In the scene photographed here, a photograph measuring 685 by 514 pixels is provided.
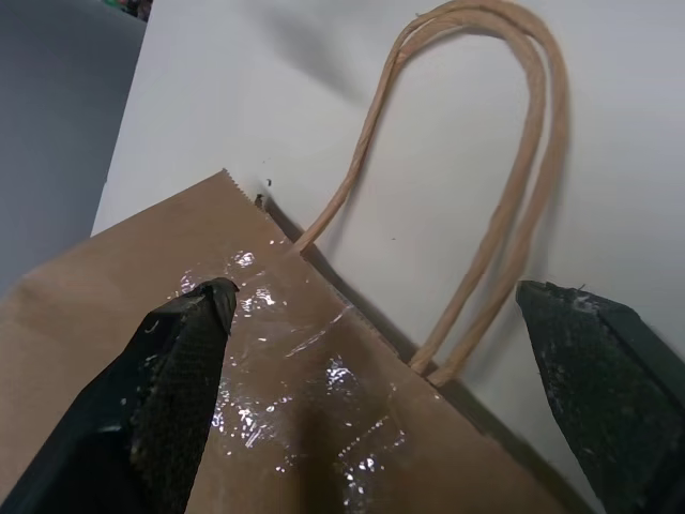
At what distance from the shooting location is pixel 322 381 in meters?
0.111

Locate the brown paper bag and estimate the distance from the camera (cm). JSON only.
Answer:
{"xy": [320, 429], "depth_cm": 10.5}

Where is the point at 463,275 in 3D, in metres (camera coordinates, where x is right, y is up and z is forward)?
(0.031, -0.004, 0.108)

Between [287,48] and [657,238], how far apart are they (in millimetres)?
178

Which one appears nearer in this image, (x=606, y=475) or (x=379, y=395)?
(x=606, y=475)

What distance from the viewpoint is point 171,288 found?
0.148 meters

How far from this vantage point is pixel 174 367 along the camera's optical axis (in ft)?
0.226

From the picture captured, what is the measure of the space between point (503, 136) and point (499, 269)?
0.034m

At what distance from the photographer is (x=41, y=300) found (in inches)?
6.42

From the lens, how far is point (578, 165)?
0.093 metres

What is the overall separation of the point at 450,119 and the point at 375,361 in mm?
71

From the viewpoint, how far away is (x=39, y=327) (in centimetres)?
15.8

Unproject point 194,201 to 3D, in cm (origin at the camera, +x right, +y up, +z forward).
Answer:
(-5.9, 2.3, 17.0)

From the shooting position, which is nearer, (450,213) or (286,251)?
(450,213)

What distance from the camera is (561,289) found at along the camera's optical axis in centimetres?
8.9

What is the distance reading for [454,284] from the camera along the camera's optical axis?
0.362 feet

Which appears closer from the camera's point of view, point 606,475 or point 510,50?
point 606,475
